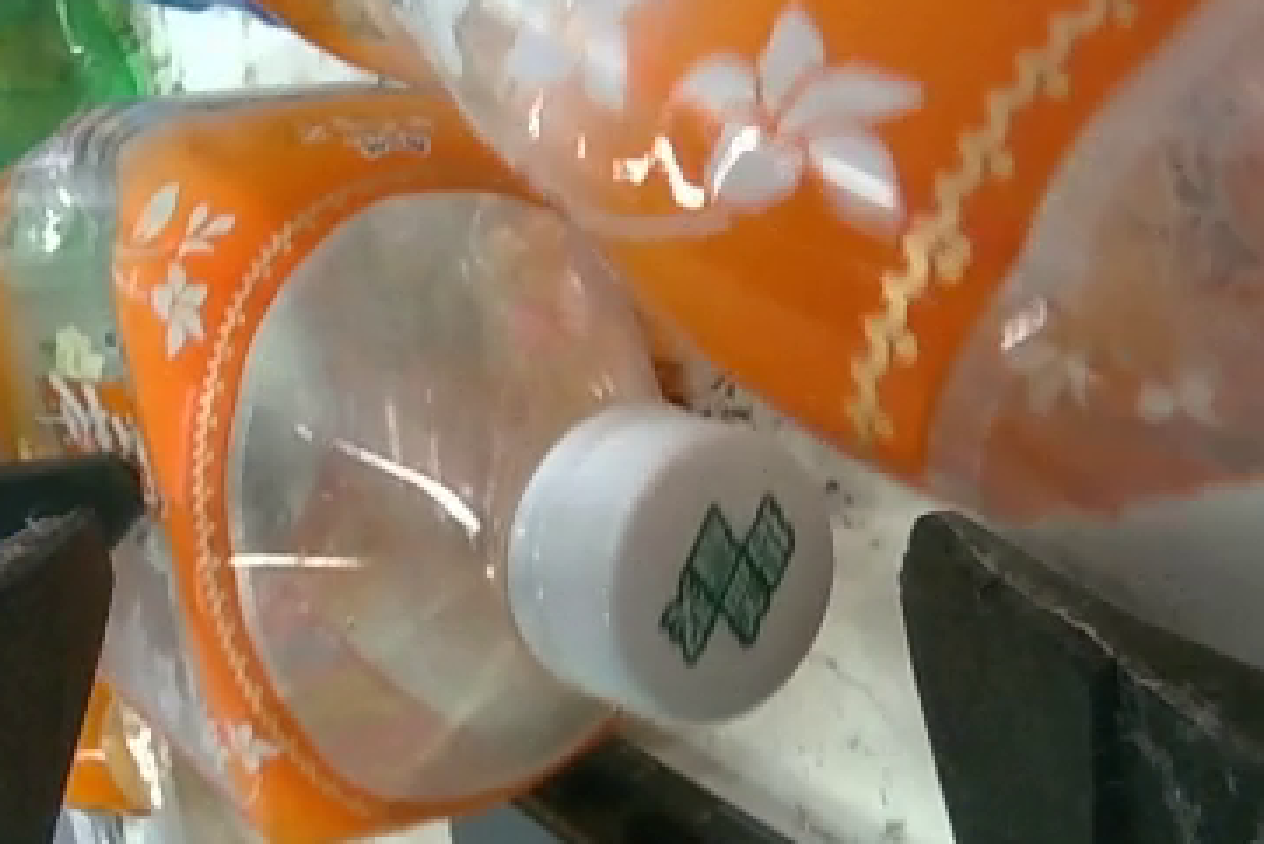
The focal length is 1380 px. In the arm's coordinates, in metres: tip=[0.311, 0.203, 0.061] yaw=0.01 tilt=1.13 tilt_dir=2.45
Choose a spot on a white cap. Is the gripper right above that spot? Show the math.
White cap: at (670, 534)
Spot straight below the gripper: (828, 473)
Gap right in the image ≈ 0.026 m (as if seen from straight overhead; perspective puts the point's pixel left of the landing spot)
Gap up in the image ≈ 0.009 m (as if seen from straight overhead; perspective puts the point's pixel below the landing spot)
Image right, in the arm's axes = (cos(yaw), sin(yaw)) = (cos(0.01), sin(0.01)) = (1.000, 0.010)
Image up, in the arm's axes = (-sin(yaw), cos(yaw)) = (-0.010, 1.000)
Move = gap right · image right + gap up · image up = 0.026 · (1.000, 0.010) + 0.009 · (-0.010, 1.000) = (0.026, 0.009) m
New position = tip + move = (0.311, 0.203) + (0.026, 0.009) = (0.337, 0.212) m
Distance to move = √(0.026² + 0.009²) = 0.028 m
Lined up (within 0.02 m)? 0.028 ≥ 0.02, so no
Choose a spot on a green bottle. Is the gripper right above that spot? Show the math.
Green bottle: at (33, 54)
Spot straight below the gripper: (828, 473)
Gap right in the image ≈ -0.281 m
Gap up in the image ≈ 0.052 m
Image right, in the arm's axes = (cos(yaw), sin(yaw)) = (cos(0.01), sin(0.01)) = (1.000, 0.010)
Image up, in the arm's axes = (-sin(yaw), cos(yaw)) = (-0.010, 1.000)
Move = gap right · image right + gap up · image up = -0.281 · (1.000, 0.010) + 0.052 · (-0.010, 1.000) = (-0.282, 0.049) m
New position = tip + move = (0.311, 0.203) + (-0.282, 0.049) = (0.029, 0.252) m
Distance to move = √((-0.282)² + 0.049²) = 0.286 m
Lined up (within 0.02 m)? 0.286 ≥ 0.02, so no
